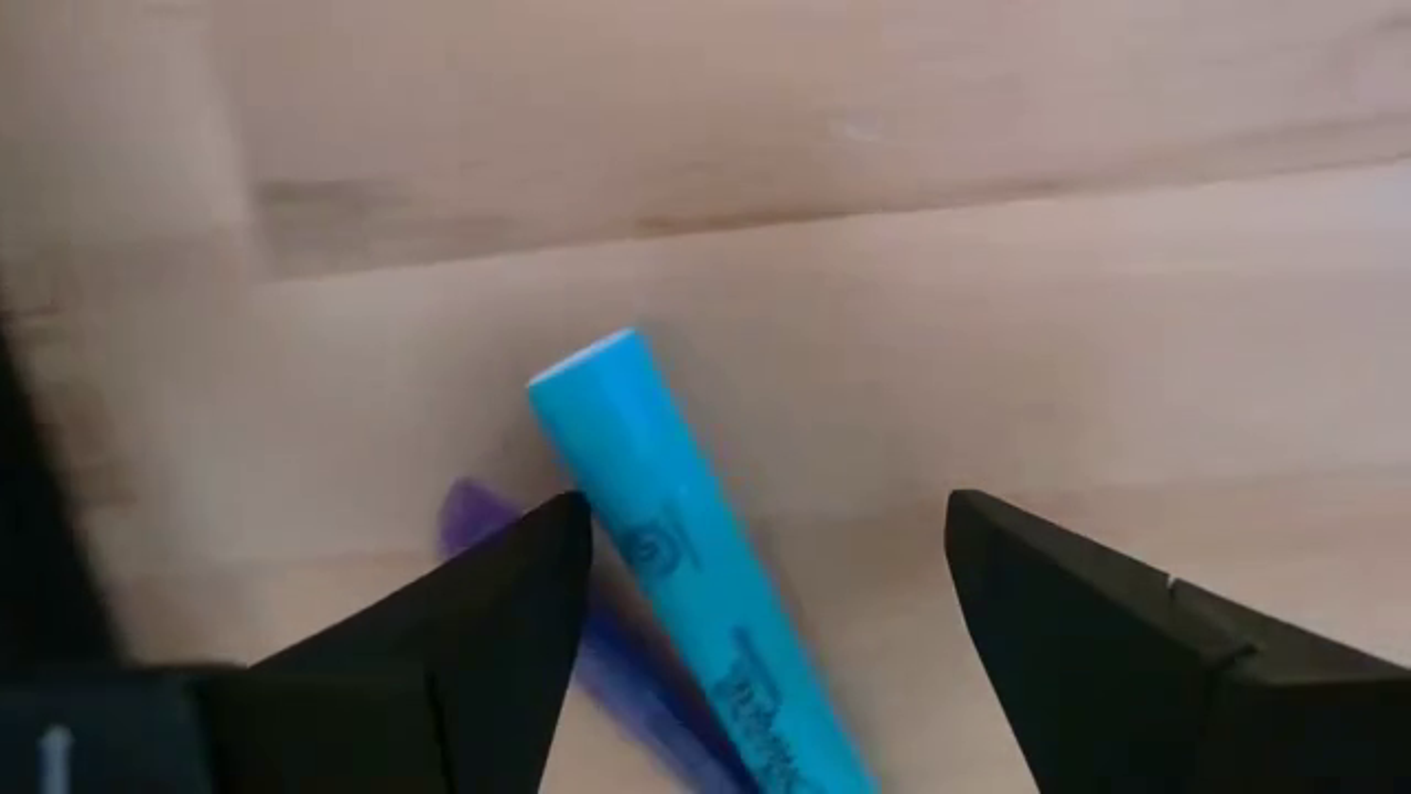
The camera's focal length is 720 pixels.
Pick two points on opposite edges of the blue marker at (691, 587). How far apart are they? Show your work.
Actual size ≈ 1.7 cm
Endpoints: (654, 607), (754, 556)
Apparent size = √((754 - 654)² + (607 - 556)²) = 112 px
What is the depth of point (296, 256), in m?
0.11
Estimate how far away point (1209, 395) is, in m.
0.12
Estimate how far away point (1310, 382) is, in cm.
11.4
